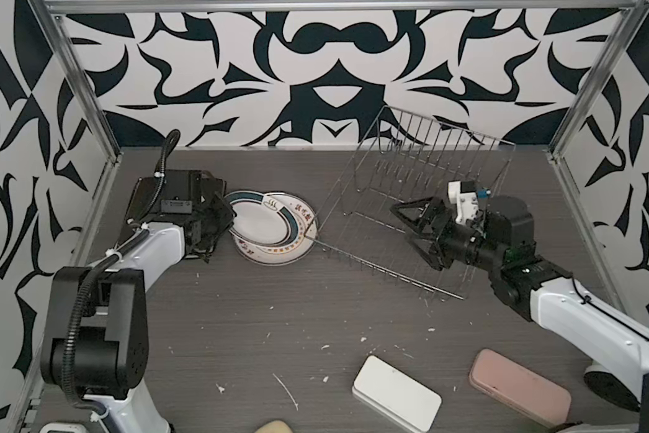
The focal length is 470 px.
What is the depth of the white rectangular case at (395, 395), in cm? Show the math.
Actual span ≈ 8.0 cm
Opposite edges: (383, 416), (407, 374)
Span in pixels = √((407 − 383)² + (416 − 374)²) = 48 px
Distance = focal length × actual span / span in pixels = 470 × 8.0 / 48 = 78.3 cm
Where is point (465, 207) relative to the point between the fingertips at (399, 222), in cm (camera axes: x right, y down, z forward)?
10.4, -2.6, -4.0
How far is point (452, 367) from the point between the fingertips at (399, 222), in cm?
29.0
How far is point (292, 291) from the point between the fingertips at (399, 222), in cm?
29.2
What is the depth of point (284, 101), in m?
1.186
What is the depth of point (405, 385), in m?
0.814
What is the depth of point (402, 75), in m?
1.133
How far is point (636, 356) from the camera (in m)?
0.476
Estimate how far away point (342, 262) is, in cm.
98.8
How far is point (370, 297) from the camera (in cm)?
97.6
